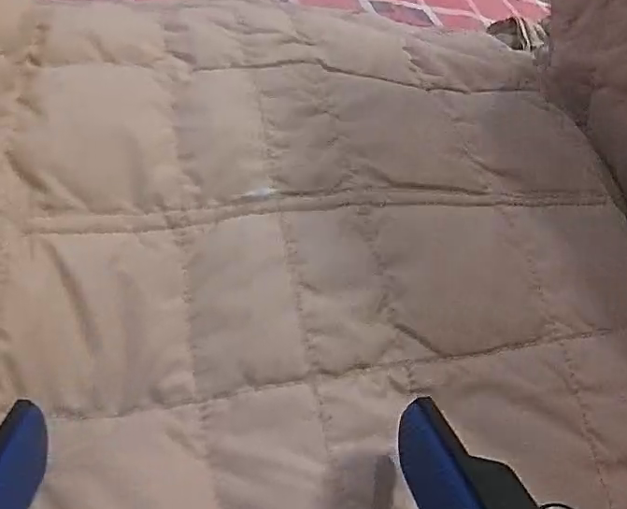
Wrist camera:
Q1. How far would I have to move to get from point <124, 102> to the beige quilted jacket at <223, 254> in a straight line in millimetres? A rough figure will do.
A1. 64

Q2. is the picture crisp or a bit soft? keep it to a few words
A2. a bit soft and grainy

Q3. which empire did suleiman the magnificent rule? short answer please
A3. the ottoman empire

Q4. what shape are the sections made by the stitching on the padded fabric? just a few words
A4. roughly rectangular

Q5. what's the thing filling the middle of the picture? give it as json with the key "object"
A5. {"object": "beige quilted fabric"}

Q6. What distance separates point <363, 48> from the camera in millimetres? A rough figure will do.
A6. 220

Q7. Point <158, 21> and point <214, 226>: which is further from the camera?
A7. point <158, 21>

Q8. Judging from the image, how far is point <39, 302> from point <158, 21> in millimetres? A rough figure will do.
A8. 125

